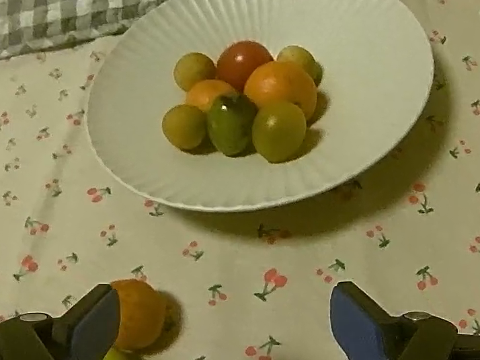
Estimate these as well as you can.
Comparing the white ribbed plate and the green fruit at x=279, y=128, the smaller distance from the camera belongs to the green fruit.
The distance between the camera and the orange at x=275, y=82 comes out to 28 cm.
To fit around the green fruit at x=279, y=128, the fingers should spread 3 cm.
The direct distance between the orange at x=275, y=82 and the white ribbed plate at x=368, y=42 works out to 7 cm.
